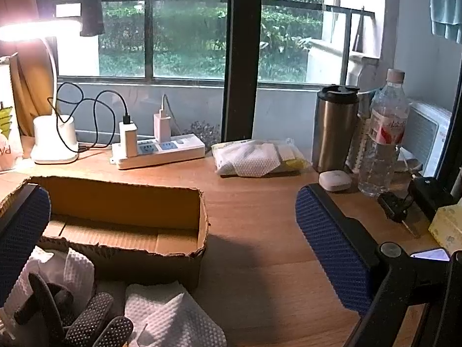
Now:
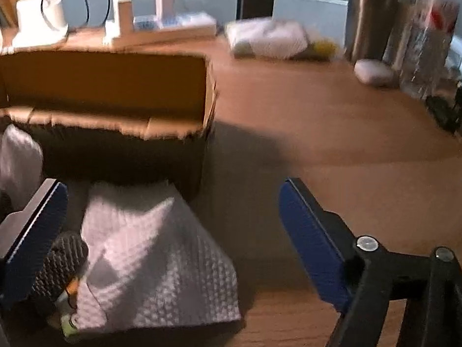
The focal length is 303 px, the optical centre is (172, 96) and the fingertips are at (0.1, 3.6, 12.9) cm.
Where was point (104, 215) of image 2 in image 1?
[140, 305]
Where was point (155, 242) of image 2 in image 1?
[174, 319]
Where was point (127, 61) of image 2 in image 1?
[139, 191]
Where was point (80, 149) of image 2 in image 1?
[116, 262]
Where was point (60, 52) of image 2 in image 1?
[86, 181]
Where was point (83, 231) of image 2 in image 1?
[127, 314]
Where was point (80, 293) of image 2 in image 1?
out of view
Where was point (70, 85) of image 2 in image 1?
[94, 207]
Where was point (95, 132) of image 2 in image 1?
[130, 252]
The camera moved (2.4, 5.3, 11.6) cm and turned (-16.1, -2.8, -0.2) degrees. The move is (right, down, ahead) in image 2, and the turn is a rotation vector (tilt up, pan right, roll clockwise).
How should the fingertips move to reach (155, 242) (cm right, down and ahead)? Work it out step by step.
Match in image 1: (174, 319)
Lens distortion: too large to triangulate
Estimated depth ≈ 15.8 cm
Right of the camera ≈ -0.9 cm
Down from the camera ≈ 8.3 cm
Offset = (right, down, depth) - fingertips = (-0.9, 8.3, 15.8) - (0.1, 3.6, 12.9) = (-1.0, 4.7, 2.9) cm
Between the fingers? no
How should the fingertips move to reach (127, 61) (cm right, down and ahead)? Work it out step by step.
Match in image 1: (139, 191)
Lens distortion: too large to triangulate
Estimated depth ≈ 31.1 cm
Right of the camera = (x - centre x) * depth / focal length = (127 - 172) * 31.1 / 303 = -4.6 cm
Down from the camera = (y - centre y) * depth / focal length = (61 - 96) * 31.1 / 303 = -3.6 cm
Offset = (right, down, depth) - fingertips = (-4.6, -3.6, 31.1) - (0.1, 3.6, 12.9) = (-4.7, -7.2, 18.2) cm
Between the fingers? no
